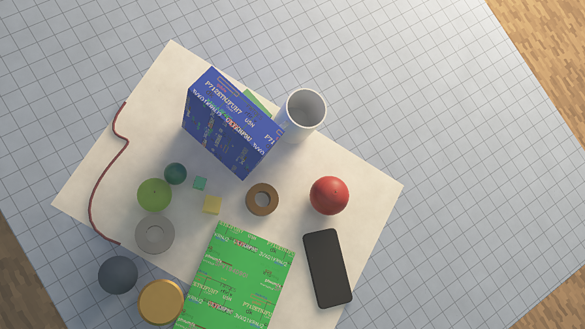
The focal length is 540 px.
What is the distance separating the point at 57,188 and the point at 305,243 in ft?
1.551

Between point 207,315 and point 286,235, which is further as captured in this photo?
point 286,235

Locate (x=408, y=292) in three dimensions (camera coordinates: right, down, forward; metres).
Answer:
(0.235, 0.260, 1.097)

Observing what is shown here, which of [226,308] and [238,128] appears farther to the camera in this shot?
[226,308]

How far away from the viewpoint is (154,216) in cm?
99.0

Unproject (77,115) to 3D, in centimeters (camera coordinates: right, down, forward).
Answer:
(-40.4, -9.1, 101.6)

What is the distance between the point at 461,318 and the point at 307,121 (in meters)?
0.514

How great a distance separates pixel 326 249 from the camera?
106.7 centimetres

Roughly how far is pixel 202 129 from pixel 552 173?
0.813 meters

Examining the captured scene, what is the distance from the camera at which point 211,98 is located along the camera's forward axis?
86.8 centimetres

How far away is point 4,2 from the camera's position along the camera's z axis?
3.383 feet

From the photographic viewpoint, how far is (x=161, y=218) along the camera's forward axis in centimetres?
99.2

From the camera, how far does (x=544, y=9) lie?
215.9 centimetres

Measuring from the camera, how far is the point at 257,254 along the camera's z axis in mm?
1029

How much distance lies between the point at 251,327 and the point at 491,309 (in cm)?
51.4

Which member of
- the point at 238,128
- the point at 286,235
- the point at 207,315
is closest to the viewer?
the point at 238,128

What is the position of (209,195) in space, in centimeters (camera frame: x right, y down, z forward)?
(-15.6, 5.8, 101.2)

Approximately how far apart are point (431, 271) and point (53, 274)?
727 mm

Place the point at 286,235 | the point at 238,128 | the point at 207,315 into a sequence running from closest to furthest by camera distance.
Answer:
the point at 238,128
the point at 207,315
the point at 286,235

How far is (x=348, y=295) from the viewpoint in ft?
3.465

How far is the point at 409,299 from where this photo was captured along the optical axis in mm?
1094

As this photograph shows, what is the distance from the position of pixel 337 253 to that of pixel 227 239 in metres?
0.221

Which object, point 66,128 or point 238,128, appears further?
point 66,128
